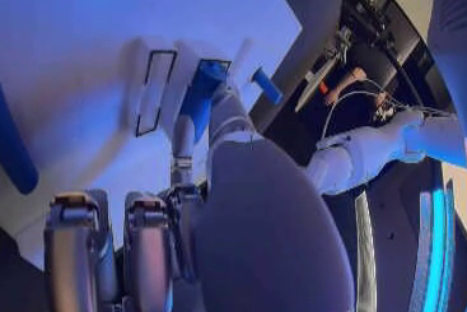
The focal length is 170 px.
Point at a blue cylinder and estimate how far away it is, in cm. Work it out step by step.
Location: (261, 79)
Endpoints: (256, 73), (279, 101)
Span in the image = sqrt((279 - 256)^2 + (101 - 73)^2) = 36 px
Physical span ≈ 4.3 cm
Distance = focal length * physical span / span in the image = 170 * 4.3 / 36 = 20.3 cm
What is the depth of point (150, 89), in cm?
9.9
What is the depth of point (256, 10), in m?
0.13
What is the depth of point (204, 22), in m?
0.10
